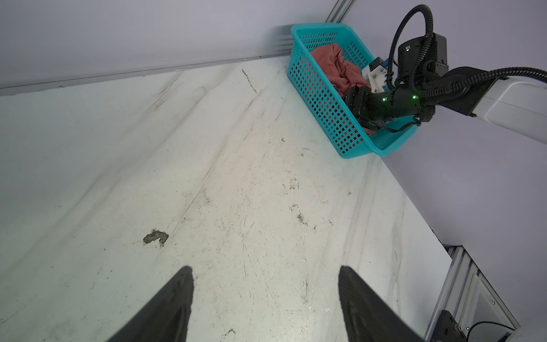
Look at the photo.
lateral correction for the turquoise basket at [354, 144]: right
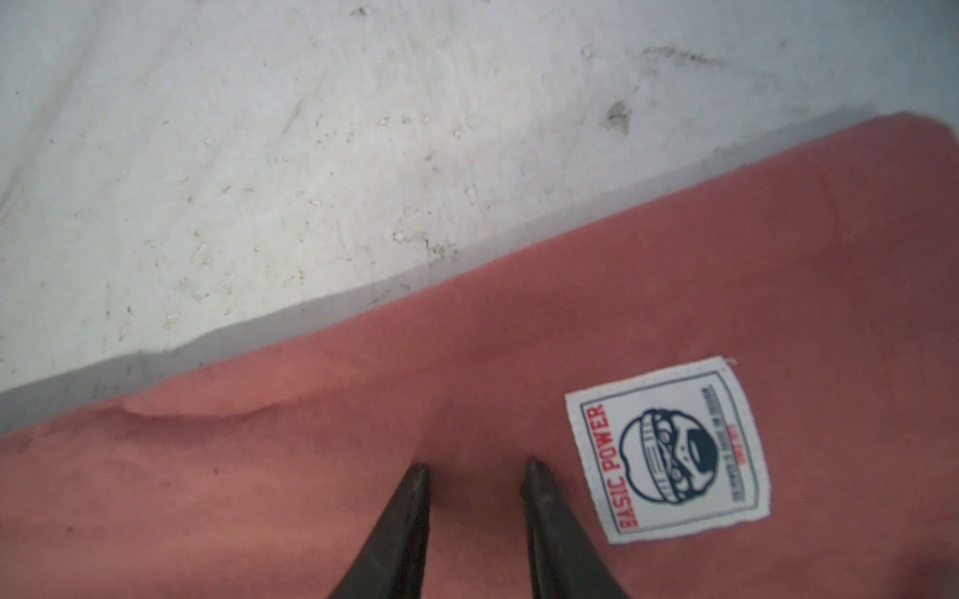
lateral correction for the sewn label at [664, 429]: right
